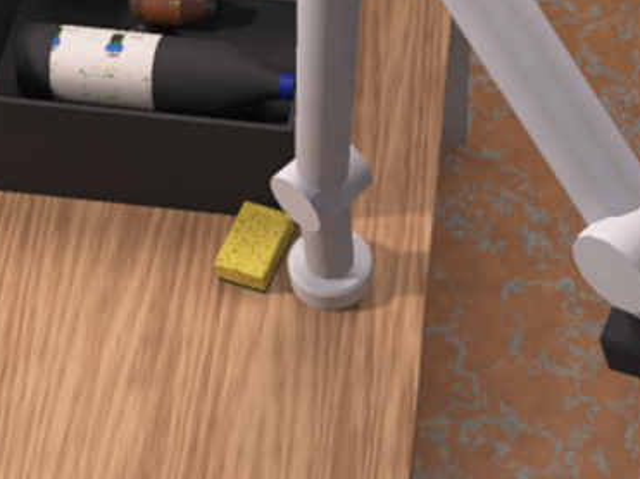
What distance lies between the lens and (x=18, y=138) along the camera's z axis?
1702mm

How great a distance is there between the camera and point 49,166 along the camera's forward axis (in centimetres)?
173.7

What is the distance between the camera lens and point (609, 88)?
2.834 meters

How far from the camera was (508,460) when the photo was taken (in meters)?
2.438

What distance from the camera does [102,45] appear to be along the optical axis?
178.7 centimetres

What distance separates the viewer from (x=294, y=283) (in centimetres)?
167.9

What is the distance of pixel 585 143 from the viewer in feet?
3.408

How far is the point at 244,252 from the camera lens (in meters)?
1.691

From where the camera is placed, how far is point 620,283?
3.434 feet
